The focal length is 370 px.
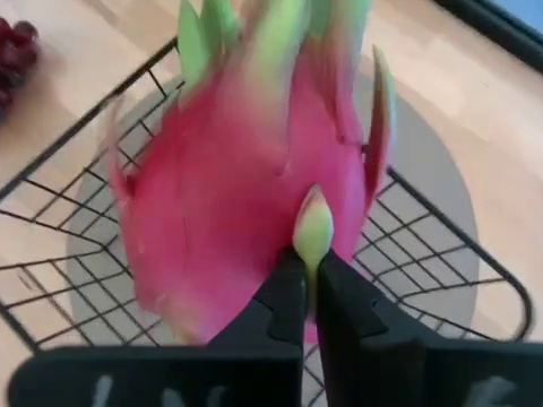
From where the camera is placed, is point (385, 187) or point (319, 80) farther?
point (385, 187)

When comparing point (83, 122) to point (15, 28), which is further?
point (15, 28)

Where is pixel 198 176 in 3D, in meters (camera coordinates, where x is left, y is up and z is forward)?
(0.024, 0.009, 0.122)

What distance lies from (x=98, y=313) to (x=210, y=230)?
0.817 ft

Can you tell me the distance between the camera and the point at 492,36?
378 millimetres

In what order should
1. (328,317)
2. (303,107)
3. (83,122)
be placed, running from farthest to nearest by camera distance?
(83,122)
(303,107)
(328,317)

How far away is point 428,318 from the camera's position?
0.32 metres

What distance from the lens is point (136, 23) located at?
379 millimetres

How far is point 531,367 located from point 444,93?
386 millimetres

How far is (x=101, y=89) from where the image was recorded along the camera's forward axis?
365 mm

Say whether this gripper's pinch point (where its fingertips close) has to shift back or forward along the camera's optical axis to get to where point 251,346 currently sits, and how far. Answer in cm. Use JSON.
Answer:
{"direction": "back", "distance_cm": 5.4}

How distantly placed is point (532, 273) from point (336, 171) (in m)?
0.31

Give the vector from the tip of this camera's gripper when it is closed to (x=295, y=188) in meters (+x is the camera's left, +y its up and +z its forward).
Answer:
(0.002, 0.023, 0.008)

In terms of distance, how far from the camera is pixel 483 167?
1.158ft

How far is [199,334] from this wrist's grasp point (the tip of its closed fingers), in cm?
4.9

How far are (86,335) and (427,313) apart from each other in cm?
30.0

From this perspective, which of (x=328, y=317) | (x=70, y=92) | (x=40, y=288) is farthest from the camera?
(x=70, y=92)

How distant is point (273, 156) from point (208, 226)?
3.2cm

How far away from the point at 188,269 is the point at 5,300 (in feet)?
0.96

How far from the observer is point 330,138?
0.399 feet

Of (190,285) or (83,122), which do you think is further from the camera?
(83,122)

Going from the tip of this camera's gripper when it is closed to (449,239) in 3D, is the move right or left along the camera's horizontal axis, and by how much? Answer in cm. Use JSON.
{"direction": "right", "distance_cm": 15.6}

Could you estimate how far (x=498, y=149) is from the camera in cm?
35.7

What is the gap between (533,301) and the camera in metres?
0.33

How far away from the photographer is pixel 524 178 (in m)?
0.35

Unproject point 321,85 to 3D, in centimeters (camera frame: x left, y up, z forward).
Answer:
(-1.7, 3.9, 12.1)

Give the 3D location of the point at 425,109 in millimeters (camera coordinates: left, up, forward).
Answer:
(-153, 94, 364)
